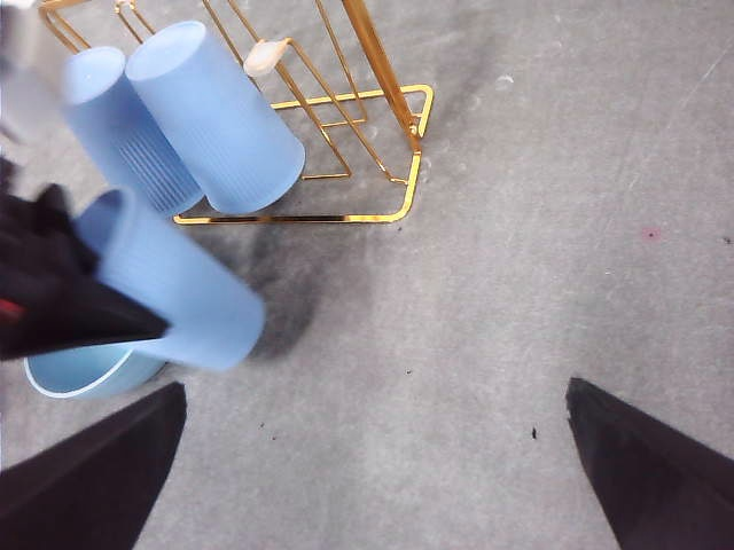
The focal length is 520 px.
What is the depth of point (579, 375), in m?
0.278
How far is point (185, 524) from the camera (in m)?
0.327
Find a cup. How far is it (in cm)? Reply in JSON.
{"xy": [233, 142], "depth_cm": 33.5}
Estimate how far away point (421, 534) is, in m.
0.272
